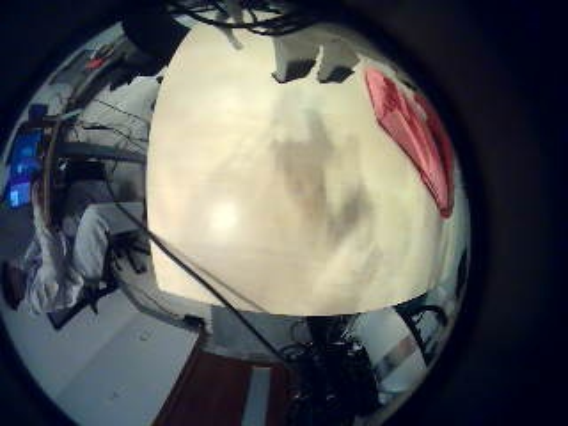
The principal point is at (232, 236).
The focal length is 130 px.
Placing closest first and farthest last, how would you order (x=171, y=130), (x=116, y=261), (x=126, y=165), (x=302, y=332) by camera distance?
(x=171, y=130), (x=302, y=332), (x=116, y=261), (x=126, y=165)

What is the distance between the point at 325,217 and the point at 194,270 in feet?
0.54

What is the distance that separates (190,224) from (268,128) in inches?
5.20

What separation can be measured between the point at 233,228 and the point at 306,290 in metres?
0.12

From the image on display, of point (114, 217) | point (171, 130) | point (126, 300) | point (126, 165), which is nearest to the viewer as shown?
point (171, 130)

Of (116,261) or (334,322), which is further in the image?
(116,261)

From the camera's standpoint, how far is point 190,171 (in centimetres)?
13.2

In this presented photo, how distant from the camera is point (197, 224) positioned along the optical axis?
14.7 centimetres

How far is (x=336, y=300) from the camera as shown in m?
0.14

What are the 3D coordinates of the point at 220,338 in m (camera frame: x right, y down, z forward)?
(-0.043, 0.404, 0.444)

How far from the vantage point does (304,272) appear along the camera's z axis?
0.14m

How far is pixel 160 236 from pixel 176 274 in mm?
56

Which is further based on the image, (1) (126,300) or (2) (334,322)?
(1) (126,300)

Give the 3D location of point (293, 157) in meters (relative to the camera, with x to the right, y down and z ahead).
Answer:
(0.059, -0.076, 0.109)

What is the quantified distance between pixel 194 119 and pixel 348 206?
0.19 m

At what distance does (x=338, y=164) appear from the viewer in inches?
3.93

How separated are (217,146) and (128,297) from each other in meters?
2.09

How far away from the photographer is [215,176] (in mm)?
129

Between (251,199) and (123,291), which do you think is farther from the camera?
(123,291)

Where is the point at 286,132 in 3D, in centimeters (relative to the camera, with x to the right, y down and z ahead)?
(5.3, -10.2, 10.2)

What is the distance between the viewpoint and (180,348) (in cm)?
100.0

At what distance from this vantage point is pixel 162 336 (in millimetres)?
1095

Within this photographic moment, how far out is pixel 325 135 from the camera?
3.70 inches
